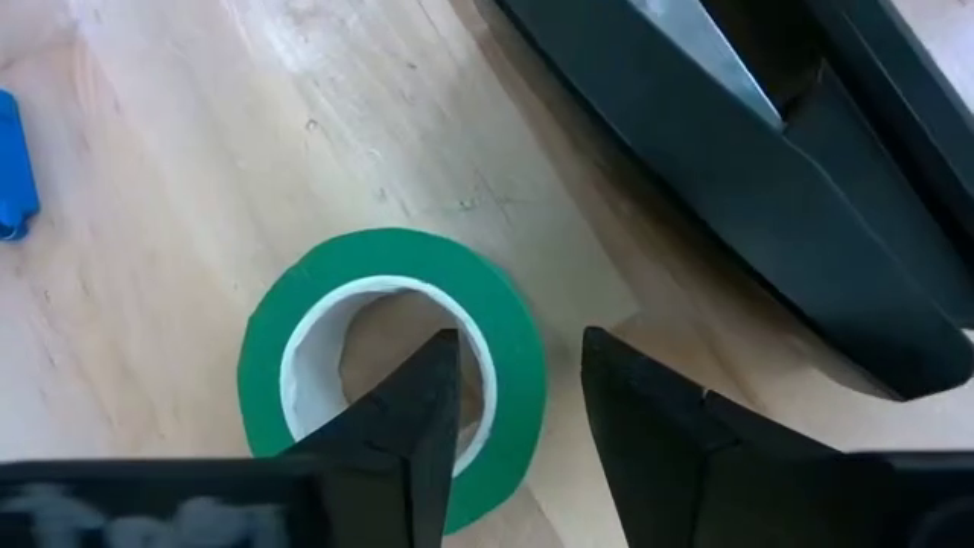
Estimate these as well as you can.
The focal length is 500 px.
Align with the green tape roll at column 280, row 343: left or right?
Left
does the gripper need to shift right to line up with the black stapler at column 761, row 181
Yes
